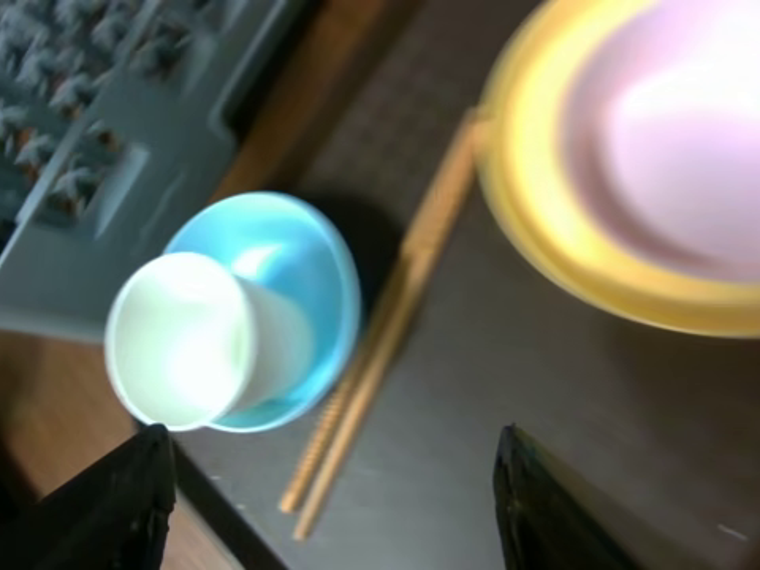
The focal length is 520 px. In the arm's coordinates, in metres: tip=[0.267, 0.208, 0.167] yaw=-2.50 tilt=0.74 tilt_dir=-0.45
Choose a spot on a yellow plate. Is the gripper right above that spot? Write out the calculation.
Yellow plate: at (675, 301)
Spot straight below the gripper: (466, 422)
Gap right in the image ≈ 0.090 m
Gap up in the image ≈ 0.052 m
Image right, in the arm's axes = (cos(yaw), sin(yaw)) = (cos(-2.50), sin(-2.50)) = (-0.801, -0.598)
Image up, in the arm's axes = (-sin(yaw), cos(yaw)) = (0.598, -0.801)
Move = gap right × image right + gap up × image up = 0.090 × (-0.801, -0.598) + 0.052 × (0.598, -0.801) = (-0.041, -0.095) m
New position = tip + move = (0.267, 0.208) + (-0.041, -0.095) = (0.226, 0.113) m
Length of the move = √((-0.041)² + (-0.095)²) = 0.103 m
Lined up (within 0.02 m)? 0.103 ≥ 0.02, so no
